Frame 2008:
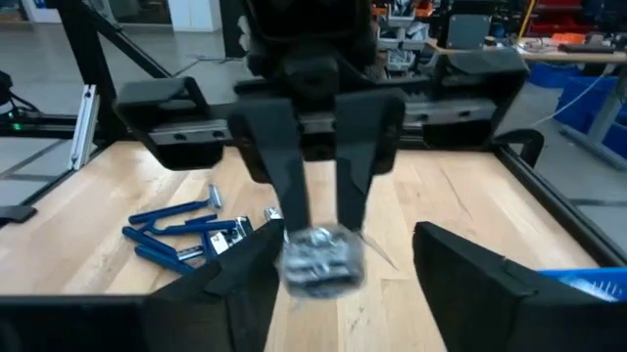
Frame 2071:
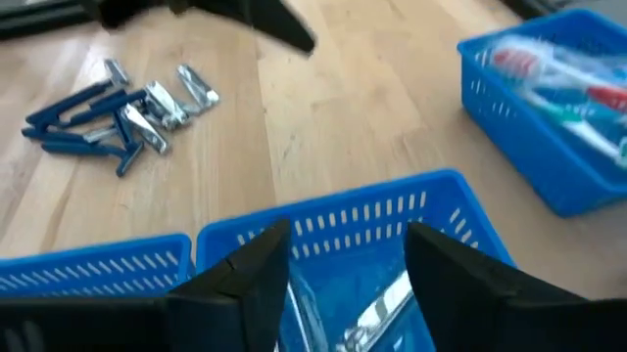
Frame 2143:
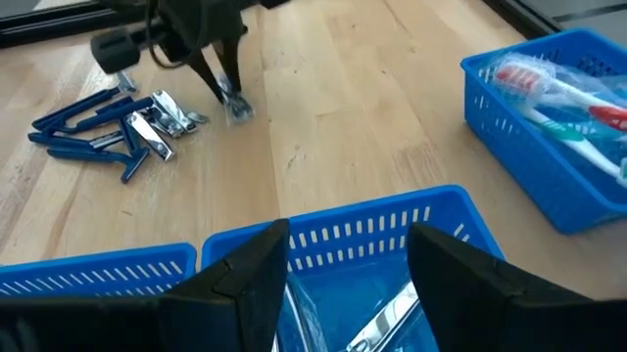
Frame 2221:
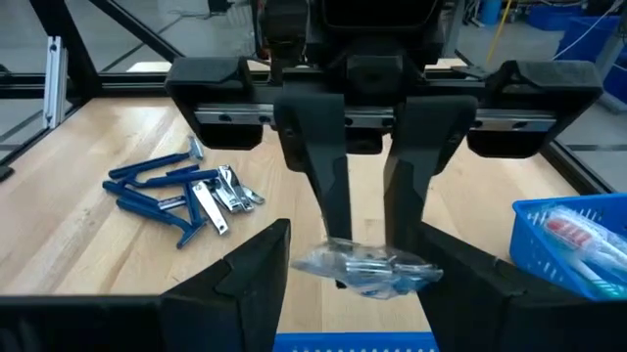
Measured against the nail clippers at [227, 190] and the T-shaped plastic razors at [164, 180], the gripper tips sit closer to the nail clippers.
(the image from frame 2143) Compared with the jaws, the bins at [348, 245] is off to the right.
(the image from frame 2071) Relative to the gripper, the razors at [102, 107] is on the left.
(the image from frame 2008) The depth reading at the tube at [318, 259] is 107 mm.
